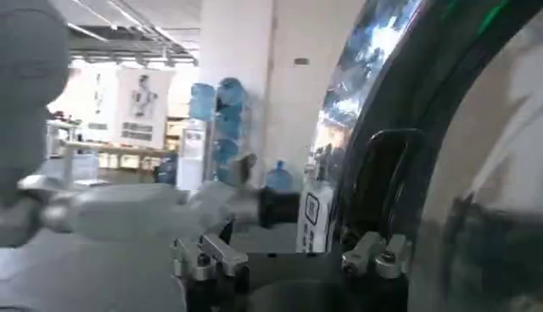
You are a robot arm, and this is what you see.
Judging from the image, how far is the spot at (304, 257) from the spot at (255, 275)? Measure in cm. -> Around 2.9 centimetres.
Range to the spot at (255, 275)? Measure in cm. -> Around 13.2 centimetres.
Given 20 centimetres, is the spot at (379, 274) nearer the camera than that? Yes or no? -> Yes.
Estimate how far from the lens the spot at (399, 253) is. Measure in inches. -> Around 5.4 inches.
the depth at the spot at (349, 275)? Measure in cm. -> Around 13.3 centimetres.
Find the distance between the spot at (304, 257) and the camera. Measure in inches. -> Around 5.8 inches.
